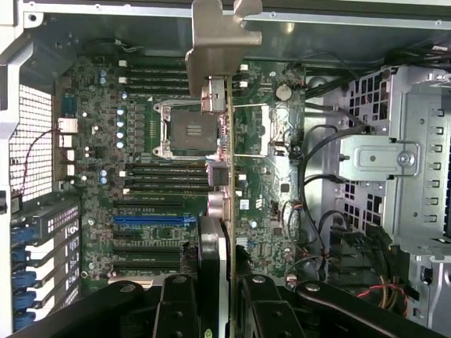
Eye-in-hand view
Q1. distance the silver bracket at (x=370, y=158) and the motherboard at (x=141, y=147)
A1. 26.2 cm

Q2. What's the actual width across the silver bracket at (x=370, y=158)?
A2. 4.7 cm

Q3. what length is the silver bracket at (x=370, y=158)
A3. 8.2 cm

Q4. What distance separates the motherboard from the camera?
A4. 38.9 cm

